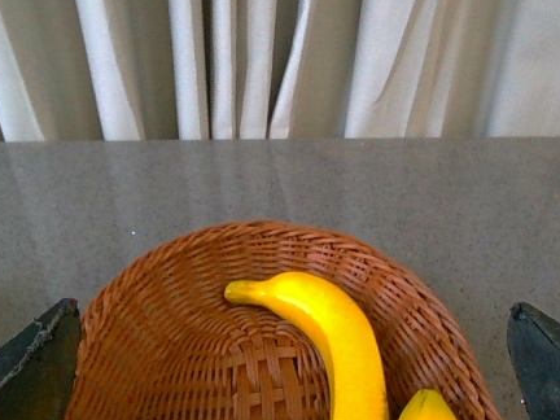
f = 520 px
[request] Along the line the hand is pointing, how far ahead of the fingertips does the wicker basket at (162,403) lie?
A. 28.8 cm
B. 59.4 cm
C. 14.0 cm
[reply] C
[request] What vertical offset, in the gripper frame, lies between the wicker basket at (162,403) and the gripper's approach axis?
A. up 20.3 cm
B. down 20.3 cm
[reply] B
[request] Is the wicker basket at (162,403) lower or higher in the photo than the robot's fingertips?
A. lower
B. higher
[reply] A
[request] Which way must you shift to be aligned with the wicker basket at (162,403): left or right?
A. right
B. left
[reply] B
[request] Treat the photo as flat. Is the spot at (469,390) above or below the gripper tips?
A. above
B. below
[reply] B
